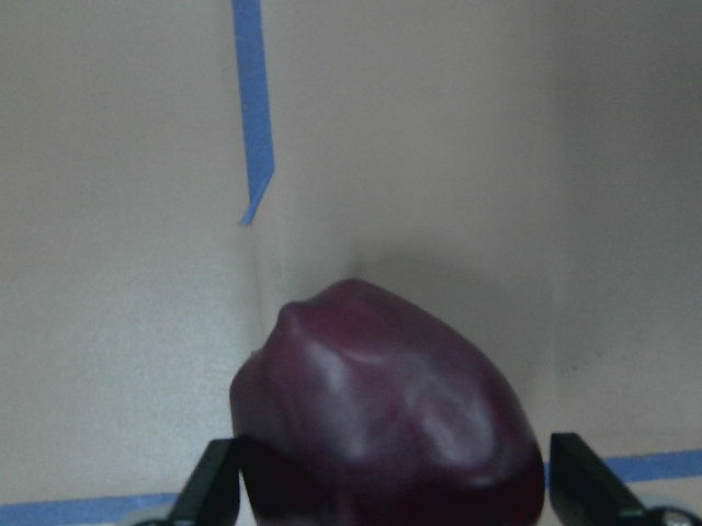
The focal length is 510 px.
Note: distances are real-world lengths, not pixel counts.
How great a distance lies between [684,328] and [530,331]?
5.4cm

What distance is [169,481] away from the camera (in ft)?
0.60

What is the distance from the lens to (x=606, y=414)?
0.18 metres

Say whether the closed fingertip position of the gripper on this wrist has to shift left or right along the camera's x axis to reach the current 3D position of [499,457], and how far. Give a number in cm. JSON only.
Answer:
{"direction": "right", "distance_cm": 2.5}

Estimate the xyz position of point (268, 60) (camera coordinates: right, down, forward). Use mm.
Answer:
(-31, -69, 177)

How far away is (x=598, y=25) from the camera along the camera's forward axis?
174 millimetres

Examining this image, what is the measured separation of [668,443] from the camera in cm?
17.9

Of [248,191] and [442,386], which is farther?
[248,191]

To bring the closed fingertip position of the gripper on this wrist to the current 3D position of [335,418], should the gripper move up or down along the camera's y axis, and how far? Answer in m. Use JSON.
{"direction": "up", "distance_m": 0.018}

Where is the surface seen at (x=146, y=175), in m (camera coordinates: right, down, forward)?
(-0.075, -0.030, 0.179)

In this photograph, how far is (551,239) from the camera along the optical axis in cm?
17.7

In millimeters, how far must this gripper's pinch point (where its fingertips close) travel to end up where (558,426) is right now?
64

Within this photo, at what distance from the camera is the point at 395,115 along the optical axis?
0.18m

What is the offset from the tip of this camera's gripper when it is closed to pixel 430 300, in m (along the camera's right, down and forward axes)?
(0.015, -0.045, 0.019)

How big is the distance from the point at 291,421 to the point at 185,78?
0.12m

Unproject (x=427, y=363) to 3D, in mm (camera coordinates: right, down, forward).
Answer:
(18, 28, 135)

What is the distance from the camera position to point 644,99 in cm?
17.5

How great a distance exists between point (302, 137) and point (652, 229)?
12.6 cm

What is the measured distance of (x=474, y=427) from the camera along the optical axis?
129 millimetres

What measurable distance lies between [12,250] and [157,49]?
0.291ft

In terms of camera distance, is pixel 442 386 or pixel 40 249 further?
pixel 40 249

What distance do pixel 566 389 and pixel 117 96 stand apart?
18.9 centimetres

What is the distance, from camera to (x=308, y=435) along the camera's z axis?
5.33 inches

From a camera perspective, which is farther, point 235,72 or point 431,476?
point 235,72

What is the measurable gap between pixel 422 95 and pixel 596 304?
95 mm
